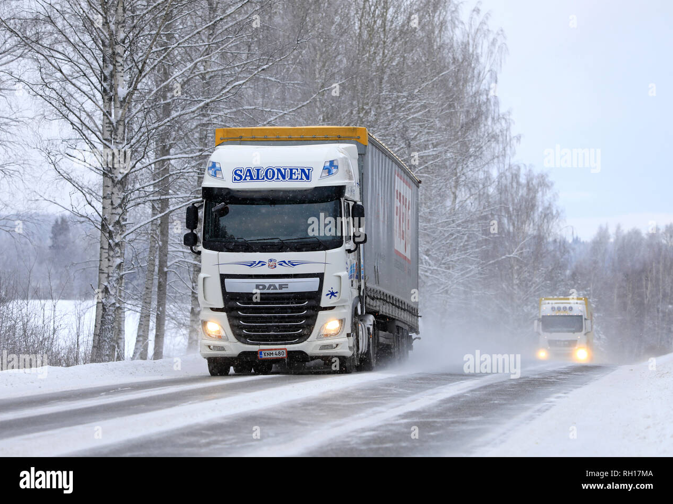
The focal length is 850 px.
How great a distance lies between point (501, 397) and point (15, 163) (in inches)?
548

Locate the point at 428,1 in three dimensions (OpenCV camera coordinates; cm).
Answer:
(343, -930, 3169)

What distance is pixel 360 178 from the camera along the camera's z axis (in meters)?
14.5

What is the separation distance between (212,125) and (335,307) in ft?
26.7

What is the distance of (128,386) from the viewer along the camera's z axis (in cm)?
1205

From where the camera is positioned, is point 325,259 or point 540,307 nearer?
point 325,259

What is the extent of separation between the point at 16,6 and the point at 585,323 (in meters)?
29.0

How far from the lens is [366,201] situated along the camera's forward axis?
585 inches

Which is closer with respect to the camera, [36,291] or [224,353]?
[224,353]

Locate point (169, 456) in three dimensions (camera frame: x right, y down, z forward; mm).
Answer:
(-1133, 1392, 5797)

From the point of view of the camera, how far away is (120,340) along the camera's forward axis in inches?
876

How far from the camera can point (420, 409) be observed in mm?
8735

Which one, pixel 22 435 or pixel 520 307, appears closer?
pixel 22 435

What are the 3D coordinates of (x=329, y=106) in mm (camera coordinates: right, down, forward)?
(-213, -4511, 26484)

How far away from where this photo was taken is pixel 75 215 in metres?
18.8

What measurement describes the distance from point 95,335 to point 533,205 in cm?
4494

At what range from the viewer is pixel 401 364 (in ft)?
66.8

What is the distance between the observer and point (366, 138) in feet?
48.5

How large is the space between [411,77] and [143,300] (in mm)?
11528

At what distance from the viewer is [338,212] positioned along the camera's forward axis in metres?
13.3

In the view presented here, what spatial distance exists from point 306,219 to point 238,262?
4.05 feet
